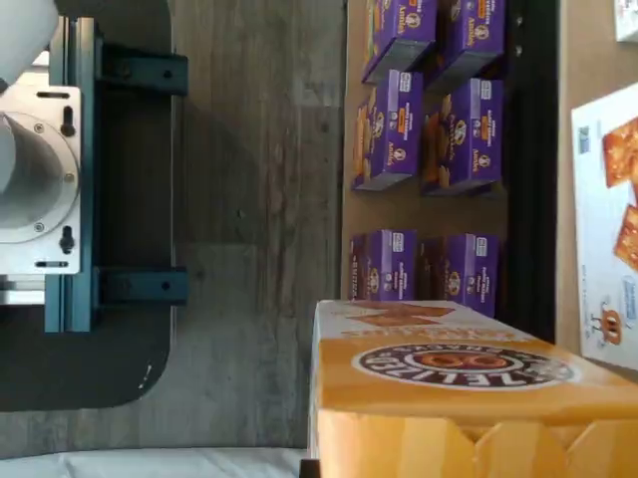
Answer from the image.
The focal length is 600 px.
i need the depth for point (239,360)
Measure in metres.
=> 1.018
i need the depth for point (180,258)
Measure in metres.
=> 1.006
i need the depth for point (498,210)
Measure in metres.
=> 1.026
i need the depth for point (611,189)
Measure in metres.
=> 0.311
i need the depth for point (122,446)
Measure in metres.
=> 0.979
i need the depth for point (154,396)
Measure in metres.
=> 0.991
